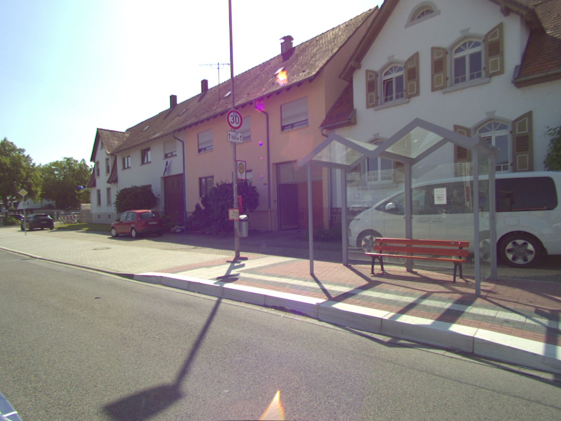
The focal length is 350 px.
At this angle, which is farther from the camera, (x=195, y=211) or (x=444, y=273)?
(x=195, y=211)

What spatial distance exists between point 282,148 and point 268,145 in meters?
0.99

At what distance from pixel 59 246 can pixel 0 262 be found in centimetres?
510

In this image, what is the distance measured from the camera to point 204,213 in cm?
1908

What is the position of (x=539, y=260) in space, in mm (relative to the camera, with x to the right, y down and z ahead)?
(5296, 1002, 7522)

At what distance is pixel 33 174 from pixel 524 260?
6281 cm

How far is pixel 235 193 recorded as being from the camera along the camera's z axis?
52.9ft

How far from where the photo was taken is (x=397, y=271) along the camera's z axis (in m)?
7.67

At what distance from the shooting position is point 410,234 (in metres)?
8.96

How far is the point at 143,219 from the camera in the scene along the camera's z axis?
58.2 feet

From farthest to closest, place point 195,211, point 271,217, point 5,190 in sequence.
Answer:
point 5,190
point 195,211
point 271,217

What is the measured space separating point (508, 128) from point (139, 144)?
25080 mm

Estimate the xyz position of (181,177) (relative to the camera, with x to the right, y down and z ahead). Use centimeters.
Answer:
(-717, -230, 2483)

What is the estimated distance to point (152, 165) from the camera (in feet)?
90.1

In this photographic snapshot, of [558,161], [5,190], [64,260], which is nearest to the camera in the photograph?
[558,161]

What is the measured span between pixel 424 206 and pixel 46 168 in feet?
286

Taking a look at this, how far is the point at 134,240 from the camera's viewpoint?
17718mm

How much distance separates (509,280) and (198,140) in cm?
1949

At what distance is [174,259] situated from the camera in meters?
10.6

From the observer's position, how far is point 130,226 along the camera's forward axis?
707 inches

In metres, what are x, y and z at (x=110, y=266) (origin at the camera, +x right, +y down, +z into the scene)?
(-4.88, 1.56, 9.73)

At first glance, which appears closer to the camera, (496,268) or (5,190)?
(496,268)

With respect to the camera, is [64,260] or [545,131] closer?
[545,131]
